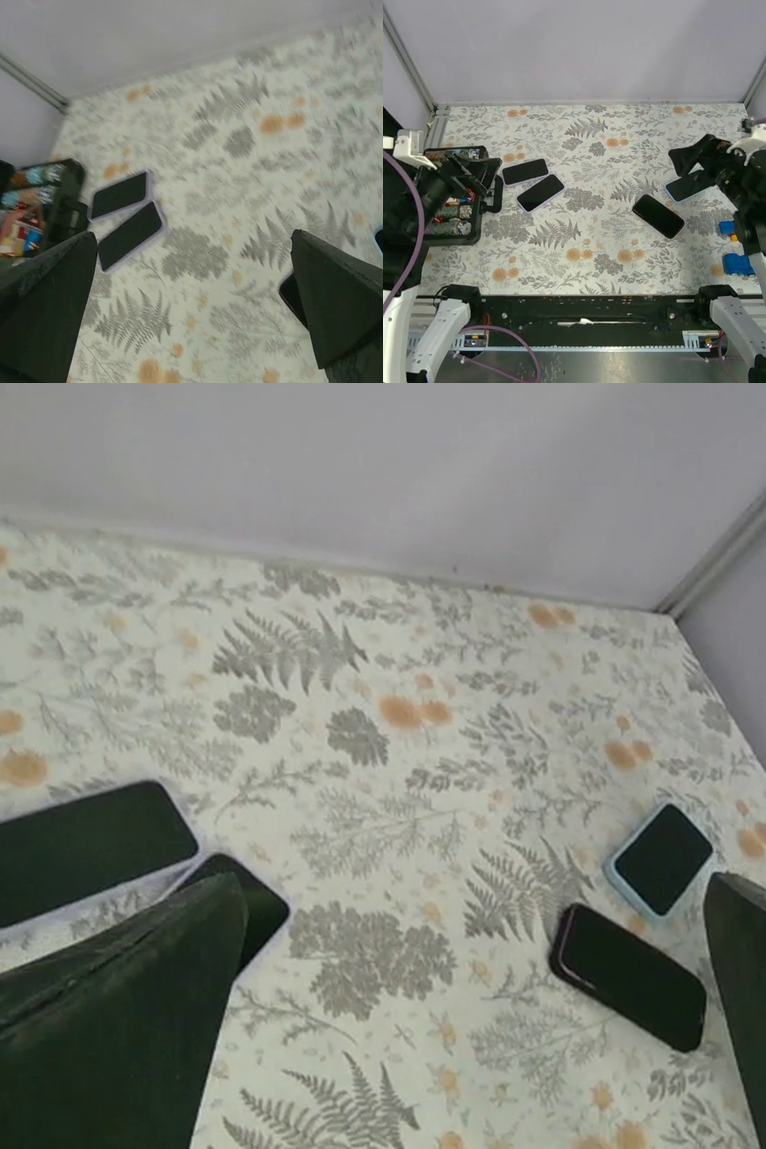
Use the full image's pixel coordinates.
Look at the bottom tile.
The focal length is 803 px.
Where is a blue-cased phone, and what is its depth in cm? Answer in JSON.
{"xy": [662, 857], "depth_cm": 78.9}
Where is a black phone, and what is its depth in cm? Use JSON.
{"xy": [629, 975], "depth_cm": 68.1}
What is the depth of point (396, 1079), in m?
0.538
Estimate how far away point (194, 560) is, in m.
0.721
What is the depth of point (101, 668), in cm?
60.6
